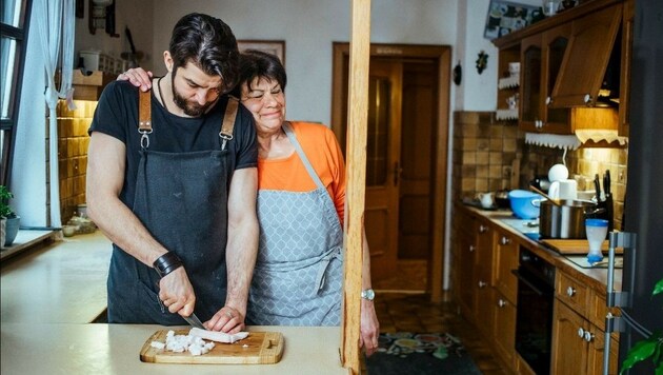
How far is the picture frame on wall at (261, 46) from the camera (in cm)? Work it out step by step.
Edges: (238, 48), (286, 48)
Real size across the line of sight: about 36.8 cm
Apparent size = 286 - 238 = 48 px
Focal length: about 770 px
Distance = focal length * real size / apparent size = 770 * 36.8 / 48 = 590.3 cm
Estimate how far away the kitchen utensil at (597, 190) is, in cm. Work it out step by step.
Edges: (595, 174), (599, 203)
Real size across the line of sight: about 14.9 cm
Apparent size = sqrt((599 - 595)^2 + (203 - 174)^2) = 29 px
Distance = focal length * real size / apparent size = 770 * 14.9 / 29 = 395.6 cm
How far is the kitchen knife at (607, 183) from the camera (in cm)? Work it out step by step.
Edges: (606, 170), (607, 197)
Real size across the line of sight: about 13.9 cm
Apparent size = sqrt((607 - 606)^2 + (197 - 170)^2) = 27 px
Distance = focal length * real size / apparent size = 770 * 13.9 / 27 = 396.4 cm
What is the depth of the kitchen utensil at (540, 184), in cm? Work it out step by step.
Edges: (530, 180), (548, 189)
Real size across the line of sight: about 12.5 cm
Apparent size = sqrt((548 - 530)^2 + (189 - 180)^2) = 20 px
Distance = focal length * real size / apparent size = 770 * 12.5 / 20 = 481.2 cm
